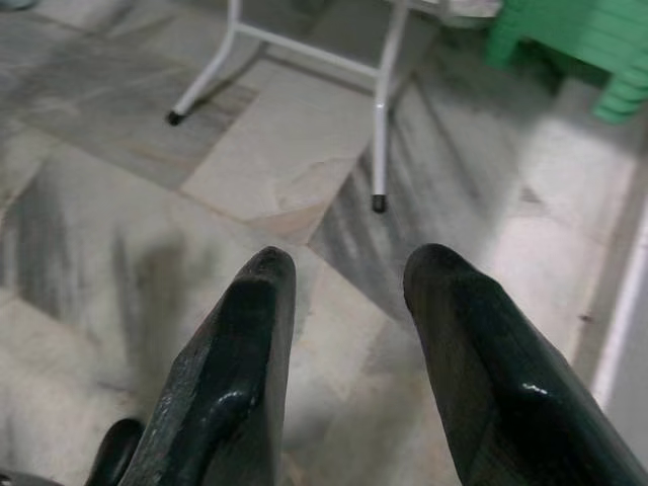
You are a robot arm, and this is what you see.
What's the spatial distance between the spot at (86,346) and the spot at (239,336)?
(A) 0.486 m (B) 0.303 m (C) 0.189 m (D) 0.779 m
(D) 0.779 m

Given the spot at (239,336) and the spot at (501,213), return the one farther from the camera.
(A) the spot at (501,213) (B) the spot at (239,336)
(A) the spot at (501,213)

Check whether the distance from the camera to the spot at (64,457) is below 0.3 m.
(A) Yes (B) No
(B) No

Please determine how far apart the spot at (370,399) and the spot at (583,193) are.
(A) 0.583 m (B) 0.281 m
(A) 0.583 m

